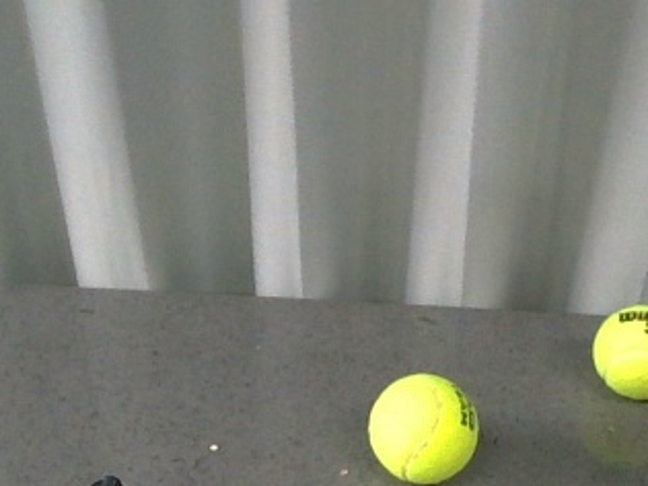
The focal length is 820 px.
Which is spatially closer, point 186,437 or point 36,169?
point 186,437

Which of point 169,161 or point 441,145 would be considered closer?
point 441,145

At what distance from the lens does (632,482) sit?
0.50 m

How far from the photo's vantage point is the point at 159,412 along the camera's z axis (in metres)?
0.56

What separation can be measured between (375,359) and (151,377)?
168 millimetres

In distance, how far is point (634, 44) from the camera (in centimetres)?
61.4

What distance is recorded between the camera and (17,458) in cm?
51.5

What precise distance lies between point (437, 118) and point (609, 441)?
0.28m

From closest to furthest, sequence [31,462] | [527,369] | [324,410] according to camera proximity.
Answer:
[31,462] → [324,410] → [527,369]

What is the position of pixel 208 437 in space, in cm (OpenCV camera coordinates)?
(-7.6, 12.8, 53.6)

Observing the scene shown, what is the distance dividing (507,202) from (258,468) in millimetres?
305

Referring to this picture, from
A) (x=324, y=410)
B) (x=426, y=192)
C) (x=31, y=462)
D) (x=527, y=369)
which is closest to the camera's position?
(x=31, y=462)

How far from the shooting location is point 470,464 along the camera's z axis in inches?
20.25

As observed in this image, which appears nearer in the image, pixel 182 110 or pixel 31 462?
pixel 31 462

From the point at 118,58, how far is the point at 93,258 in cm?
17.8

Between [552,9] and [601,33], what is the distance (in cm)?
4.4

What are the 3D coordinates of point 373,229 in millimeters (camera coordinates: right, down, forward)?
(43, -10, 713)

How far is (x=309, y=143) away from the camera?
2.143 feet

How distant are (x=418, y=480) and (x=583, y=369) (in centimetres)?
21.1

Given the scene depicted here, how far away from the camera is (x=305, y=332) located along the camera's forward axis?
0.66 metres

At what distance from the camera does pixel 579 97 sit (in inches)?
25.27

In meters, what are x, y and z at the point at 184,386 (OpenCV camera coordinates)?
(-0.100, 0.103, 0.591)

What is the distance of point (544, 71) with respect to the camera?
0.63 m
